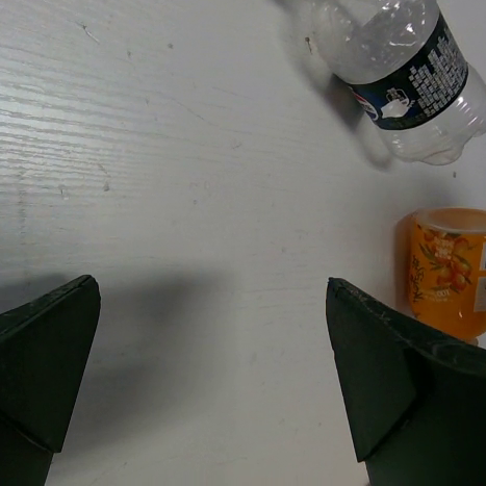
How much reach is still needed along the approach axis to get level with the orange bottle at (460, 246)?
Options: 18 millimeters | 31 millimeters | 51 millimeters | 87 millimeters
87 millimeters

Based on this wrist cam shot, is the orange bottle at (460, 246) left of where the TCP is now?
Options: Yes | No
No

